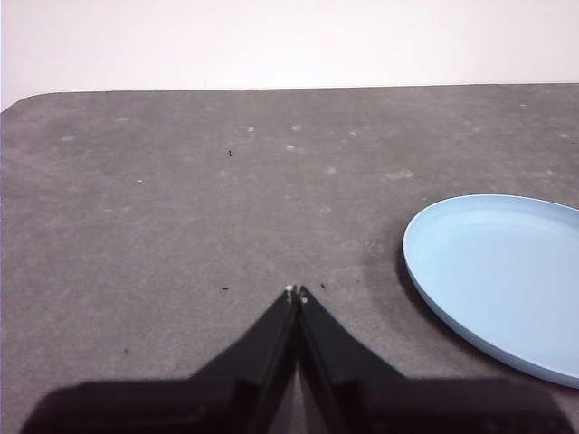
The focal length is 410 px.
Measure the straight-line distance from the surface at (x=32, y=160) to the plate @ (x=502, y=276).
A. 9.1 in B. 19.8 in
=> B
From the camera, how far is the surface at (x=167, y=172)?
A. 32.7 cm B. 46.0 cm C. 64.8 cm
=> B
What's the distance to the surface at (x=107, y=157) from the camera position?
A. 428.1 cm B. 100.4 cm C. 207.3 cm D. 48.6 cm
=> D
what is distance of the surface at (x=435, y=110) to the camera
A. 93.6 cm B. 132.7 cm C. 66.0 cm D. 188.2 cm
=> C
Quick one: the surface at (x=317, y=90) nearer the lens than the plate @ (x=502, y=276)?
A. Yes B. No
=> B
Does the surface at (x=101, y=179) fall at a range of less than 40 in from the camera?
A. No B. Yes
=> B
